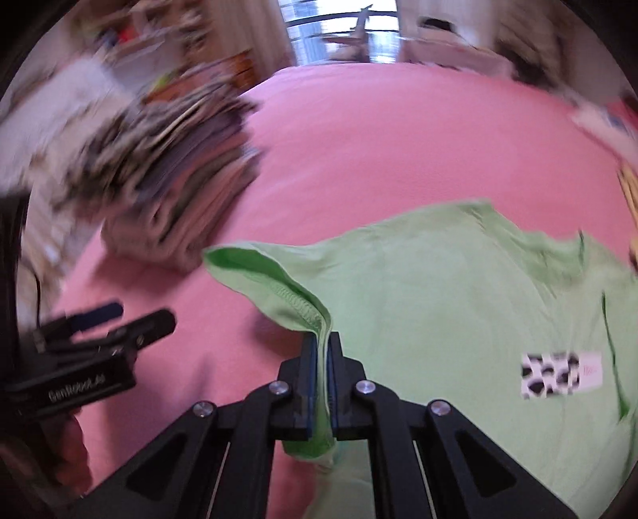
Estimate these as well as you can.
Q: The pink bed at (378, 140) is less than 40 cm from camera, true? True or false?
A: True.
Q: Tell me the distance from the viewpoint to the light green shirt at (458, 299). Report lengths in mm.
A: Approx. 173 mm.
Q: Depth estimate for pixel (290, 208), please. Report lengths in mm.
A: Approx. 266 mm.
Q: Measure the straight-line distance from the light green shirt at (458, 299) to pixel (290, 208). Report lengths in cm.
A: Approx. 19.6 cm.
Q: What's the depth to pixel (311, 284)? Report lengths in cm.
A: Approx. 20.2 cm.
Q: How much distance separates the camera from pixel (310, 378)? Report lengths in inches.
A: Approx. 3.6 in.
